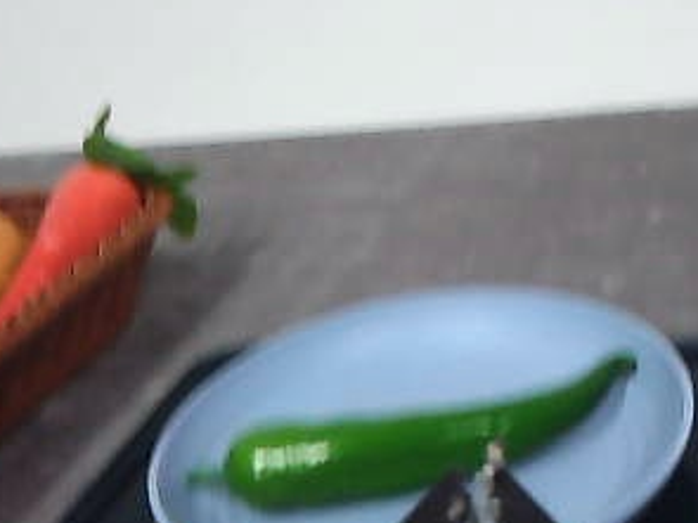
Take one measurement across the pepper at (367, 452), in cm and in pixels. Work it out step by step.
True size ≈ 13.9 cm
Opposite edges: (226, 482), (595, 405)
Size in the image = √((595 − 226)² + (482 − 405)²) = 377 px
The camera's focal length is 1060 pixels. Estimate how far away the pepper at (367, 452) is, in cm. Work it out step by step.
Depth = focal length × true size / size in the image = 1060 × 13.9 / 377 = 39.1 cm
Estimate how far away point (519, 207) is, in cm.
63.5
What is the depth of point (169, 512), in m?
0.365
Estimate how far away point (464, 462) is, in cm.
38.7
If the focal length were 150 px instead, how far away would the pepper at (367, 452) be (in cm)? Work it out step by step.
Depth = focal length × true size / size in the image = 150 × 13.9 / 377 = 5.5 cm
